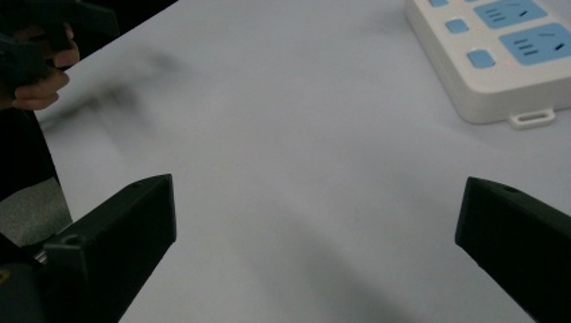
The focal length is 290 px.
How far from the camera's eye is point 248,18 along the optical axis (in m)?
0.39

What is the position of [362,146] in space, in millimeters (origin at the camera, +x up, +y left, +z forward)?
(11, -55, 207)

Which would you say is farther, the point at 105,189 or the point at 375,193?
the point at 105,189

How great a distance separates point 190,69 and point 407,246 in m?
0.31

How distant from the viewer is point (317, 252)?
0.17 m

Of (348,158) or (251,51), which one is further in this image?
(251,51)

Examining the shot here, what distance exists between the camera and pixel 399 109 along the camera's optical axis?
8.55 inches

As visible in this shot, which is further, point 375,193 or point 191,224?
point 191,224

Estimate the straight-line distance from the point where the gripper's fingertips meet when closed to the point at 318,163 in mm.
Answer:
99

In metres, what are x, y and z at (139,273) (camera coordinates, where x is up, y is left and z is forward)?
(-0.029, 0.037, 0.075)

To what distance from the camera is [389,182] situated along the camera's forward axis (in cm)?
18.4

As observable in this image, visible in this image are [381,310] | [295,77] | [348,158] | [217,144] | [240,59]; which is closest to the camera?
[381,310]

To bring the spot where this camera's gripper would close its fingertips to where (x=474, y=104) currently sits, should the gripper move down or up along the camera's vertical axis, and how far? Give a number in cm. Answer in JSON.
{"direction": "up", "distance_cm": 4.2}

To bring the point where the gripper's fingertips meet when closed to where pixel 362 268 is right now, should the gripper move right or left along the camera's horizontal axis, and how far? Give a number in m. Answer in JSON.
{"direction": "right", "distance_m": 0.033}

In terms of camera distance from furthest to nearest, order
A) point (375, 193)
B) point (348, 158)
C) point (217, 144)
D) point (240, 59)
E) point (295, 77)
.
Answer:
point (240, 59) > point (295, 77) > point (217, 144) > point (348, 158) > point (375, 193)

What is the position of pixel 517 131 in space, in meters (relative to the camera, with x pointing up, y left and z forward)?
(0.018, -0.143, 0.178)

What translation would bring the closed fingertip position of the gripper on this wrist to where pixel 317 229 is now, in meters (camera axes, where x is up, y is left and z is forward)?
(-0.035, -0.011, 0.068)

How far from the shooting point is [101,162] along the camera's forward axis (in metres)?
0.30

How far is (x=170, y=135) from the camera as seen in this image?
28.7 centimetres

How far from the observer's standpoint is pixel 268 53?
1.052ft

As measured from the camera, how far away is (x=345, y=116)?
0.23 meters

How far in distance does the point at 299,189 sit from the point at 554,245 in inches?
5.81

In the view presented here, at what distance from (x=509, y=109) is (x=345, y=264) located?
13.6cm

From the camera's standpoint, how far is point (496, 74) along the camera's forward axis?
0.570 ft

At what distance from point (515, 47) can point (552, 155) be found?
0.07 meters

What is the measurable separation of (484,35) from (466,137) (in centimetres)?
7.3

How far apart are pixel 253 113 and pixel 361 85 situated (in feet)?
0.32
